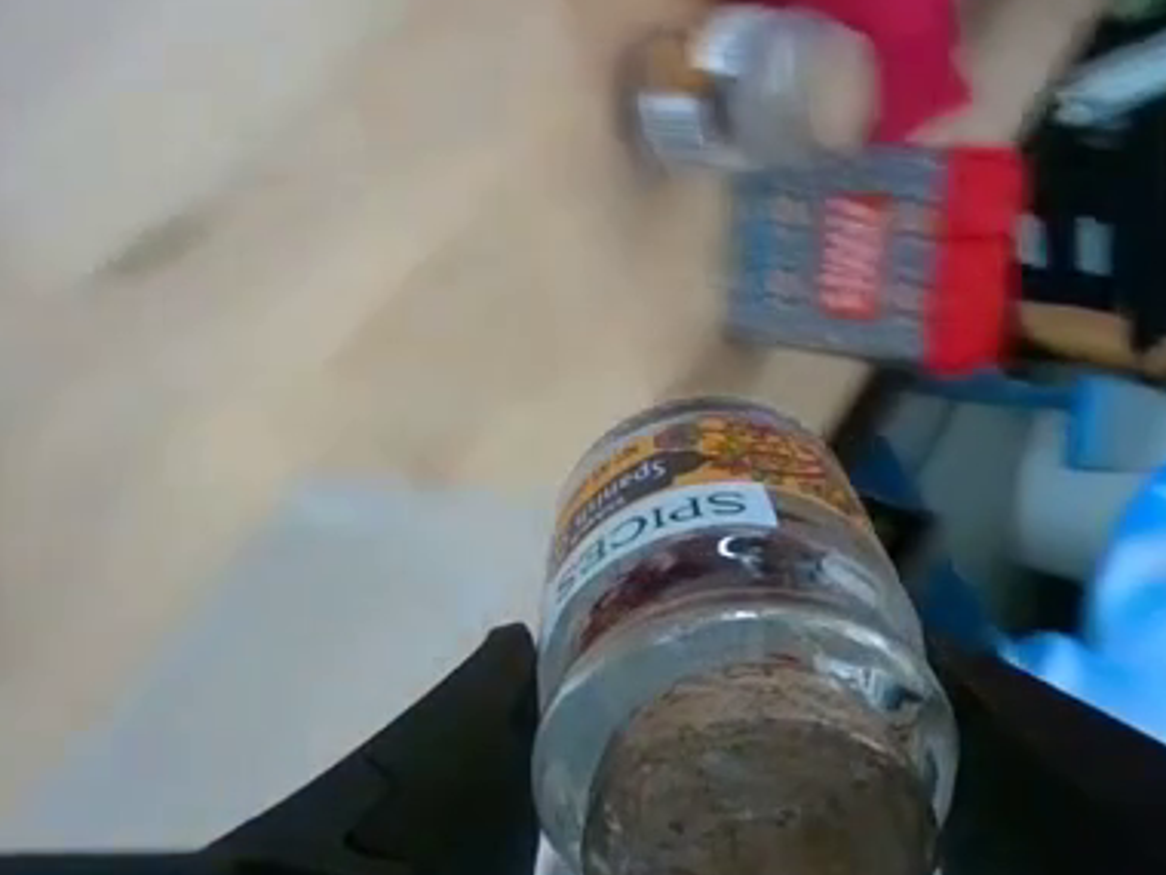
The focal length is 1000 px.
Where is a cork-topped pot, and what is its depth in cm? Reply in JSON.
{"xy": [744, 683], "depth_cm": 8.1}
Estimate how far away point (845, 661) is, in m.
0.083
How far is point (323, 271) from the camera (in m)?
0.209
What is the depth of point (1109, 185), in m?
0.687
